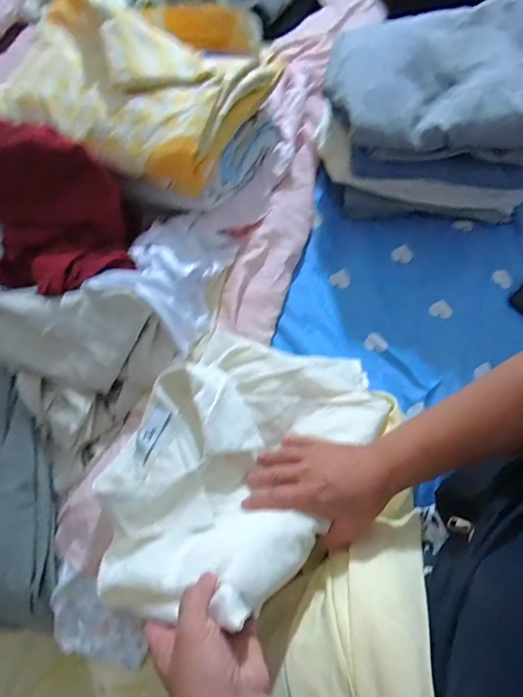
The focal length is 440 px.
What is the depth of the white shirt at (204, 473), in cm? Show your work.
Opposite edges: (301, 357), (140, 619)
Physical span: about 30.2 cm
Span in the image = sqrt((301 - 140)^2 + (619 - 357)^2) = 308 px
Depth = focal length * physical span / span in the image = 440 * 30.2 / 308 = 43.1 cm
